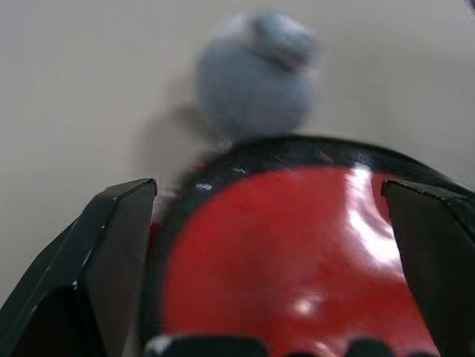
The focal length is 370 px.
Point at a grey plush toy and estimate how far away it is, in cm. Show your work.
Location: (254, 86)
Edge pixels: (249, 139), (261, 12)
Size in pixels = √((261 − 249)² + (139 − 12)²) = 128 px
Real size ≈ 7.1 cm
Depth = focal length × real size ÷ size in pixels = 370 × 7.1 ÷ 128 = 20.5 cm
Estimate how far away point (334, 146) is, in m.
0.220
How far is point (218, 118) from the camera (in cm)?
21.6
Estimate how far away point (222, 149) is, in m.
0.234
